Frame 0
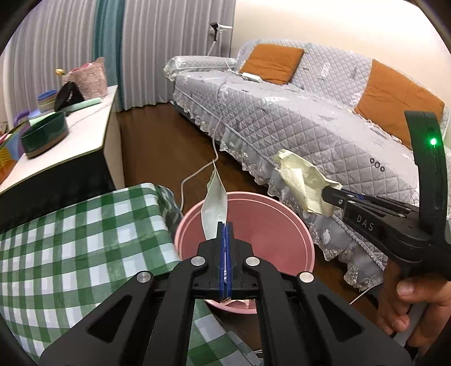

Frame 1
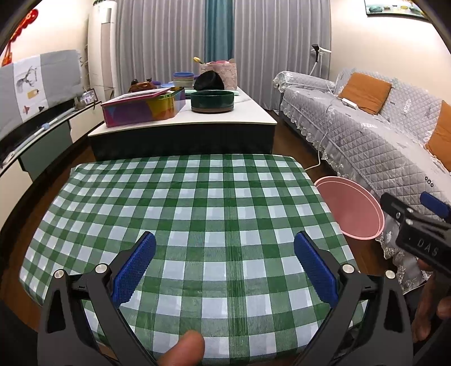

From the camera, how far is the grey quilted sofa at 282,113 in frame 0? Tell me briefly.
52.8 cm or so.
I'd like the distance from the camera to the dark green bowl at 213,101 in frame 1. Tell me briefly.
About 47.2 cm from the camera.
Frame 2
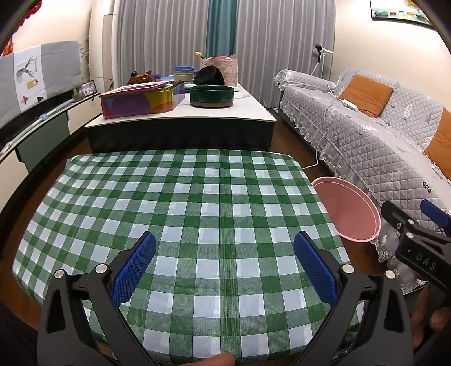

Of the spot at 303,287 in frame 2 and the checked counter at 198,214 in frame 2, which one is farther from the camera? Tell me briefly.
Probably the checked counter at 198,214 in frame 2.
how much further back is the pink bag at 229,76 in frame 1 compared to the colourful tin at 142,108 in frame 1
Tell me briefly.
by 41.1 cm
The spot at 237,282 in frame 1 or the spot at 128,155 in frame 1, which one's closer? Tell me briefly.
The closer one is the spot at 237,282 in frame 1.
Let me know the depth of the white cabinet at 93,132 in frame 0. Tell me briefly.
Its depth is about 27.8 cm.
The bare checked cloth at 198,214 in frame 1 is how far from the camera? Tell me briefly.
Its depth is about 31.4 cm.
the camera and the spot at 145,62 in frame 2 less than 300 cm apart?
yes
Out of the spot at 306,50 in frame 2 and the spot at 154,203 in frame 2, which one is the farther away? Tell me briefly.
The spot at 306,50 in frame 2, it's more distant.
